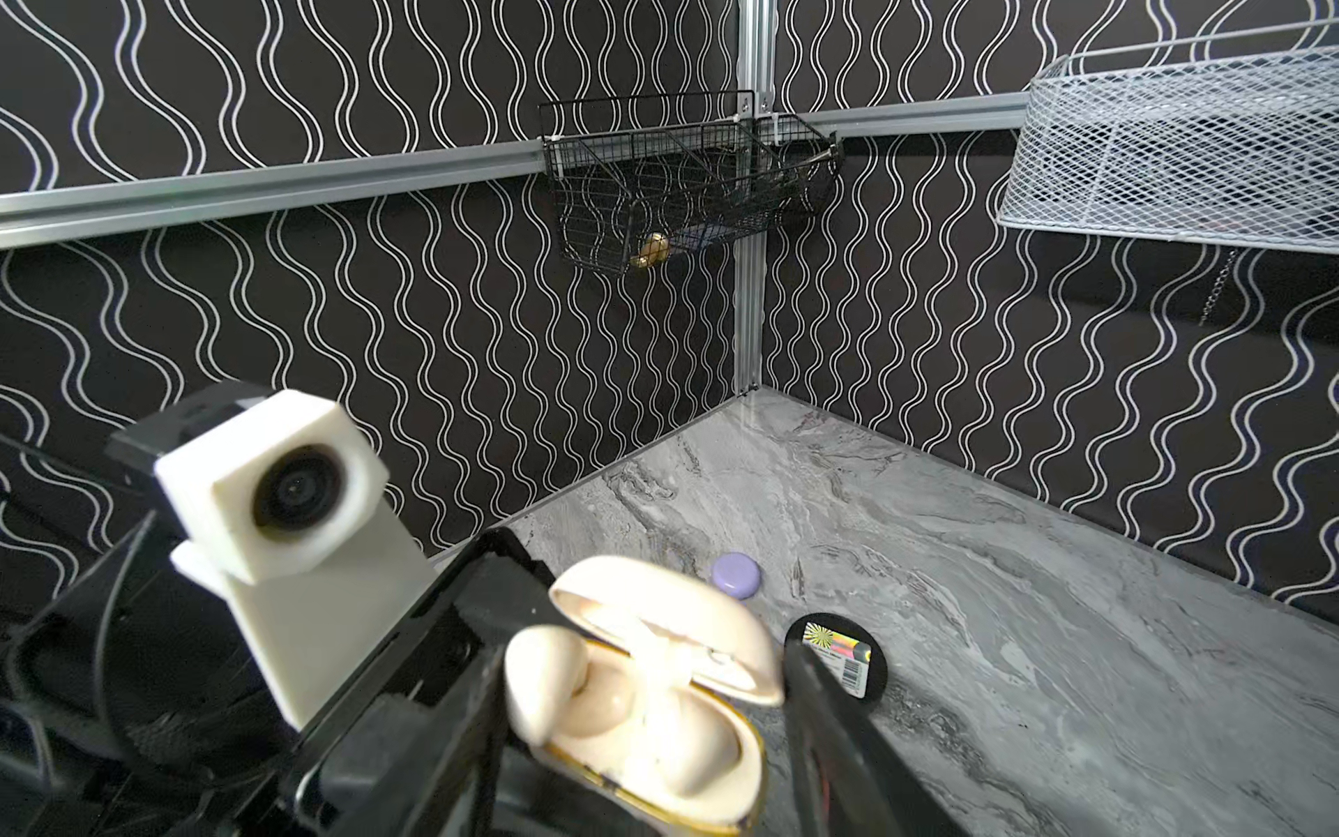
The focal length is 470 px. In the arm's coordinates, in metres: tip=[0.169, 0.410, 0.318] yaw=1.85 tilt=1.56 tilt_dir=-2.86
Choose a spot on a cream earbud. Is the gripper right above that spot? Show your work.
Cream earbud: at (546, 660)
Going straight down, the gripper lands at: (652, 682)
Offset right in the image ≈ -0.019 m
Offset up in the image ≈ -0.004 m
Image right, in the arm's axes = (cos(yaw), sin(yaw)) = (cos(1.85), sin(1.85)) = (-0.276, 0.961)
Image up, in the arm's axes = (-sin(yaw), cos(yaw)) = (-0.961, -0.276)
Move = offset right × image right + offset up × image up = -0.019 × (-0.276, 0.961) + (-0.004) × (-0.961, -0.276) = (0.009, -0.017) m
New position = tip + move = (0.169, 0.410) + (0.009, -0.017) = (0.178, 0.393) m
Distance to move = √(0.009² + (-0.017)²) = 0.019 m
Lined up (within 0.02 m)? 0.019 < 0.02, so yes
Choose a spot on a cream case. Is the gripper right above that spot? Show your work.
Cream case: at (616, 713)
Going straight down, the gripper lands at: (652, 682)
Offset right in the image ≈ -0.008 m
Offset up in the image ≈ -0.004 m
Image right, in the arm's axes = (cos(yaw), sin(yaw)) = (cos(1.85), sin(1.85)) = (-0.276, 0.961)
Image up, in the arm's axes = (-sin(yaw), cos(yaw)) = (-0.961, -0.276)
Move = offset right × image right + offset up × image up = -0.008 × (-0.276, 0.961) + (-0.004) × (-0.961, -0.276) = (0.006, -0.007) m
New position = tip + move = (0.169, 0.410) + (0.006, -0.007) = (0.175, 0.403) m
Distance to move = √(0.006² + (-0.007)²) = 0.009 m
Lined up (within 0.02 m)? 0.009 < 0.02, so yes
